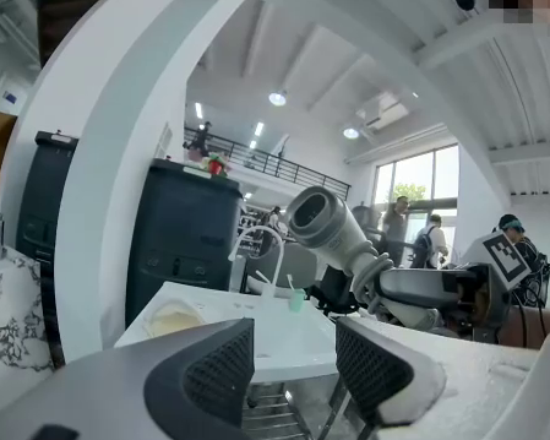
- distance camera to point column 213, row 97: 5.216 m
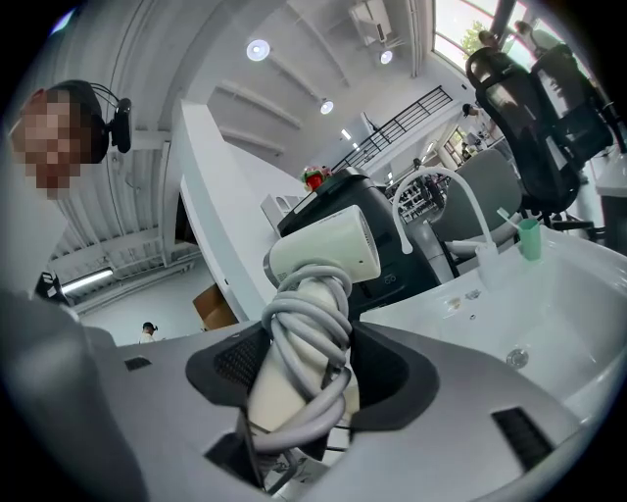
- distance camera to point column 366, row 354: 0.068 m
